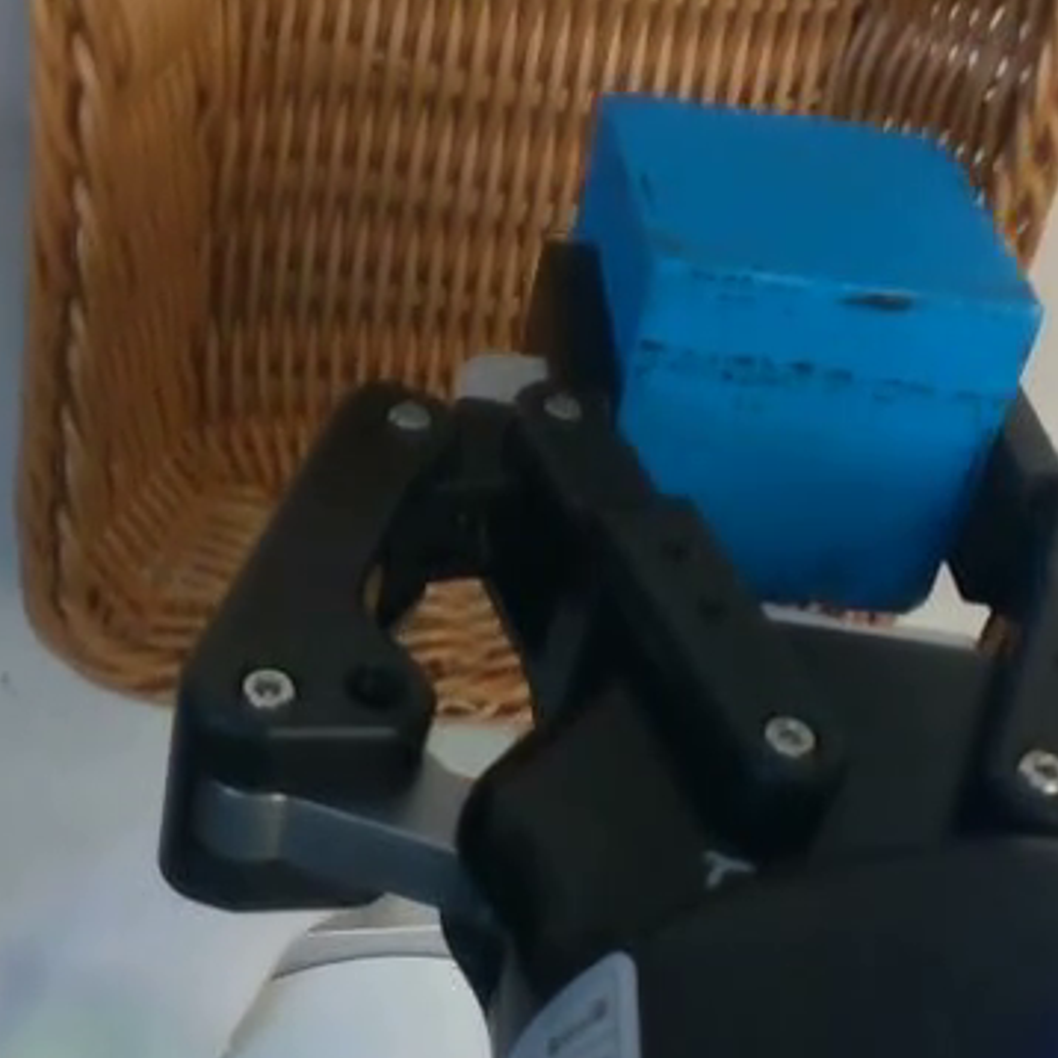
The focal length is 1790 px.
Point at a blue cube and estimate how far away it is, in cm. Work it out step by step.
Location: (823, 305)
Opposite edges: (617, 336), (1019, 386)
Size in pixels = √((1019 - 617)² + (386 - 336)²) = 405 px
True size ≈ 4.4 cm
Distance = focal length × true size / size in pixels = 1790 × 4.4 / 405 = 19.4 cm
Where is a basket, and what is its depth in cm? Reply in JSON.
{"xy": [317, 87], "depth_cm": 36.6}
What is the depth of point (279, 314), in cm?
39.5
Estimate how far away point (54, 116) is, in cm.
30.9
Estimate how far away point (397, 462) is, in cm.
17.6
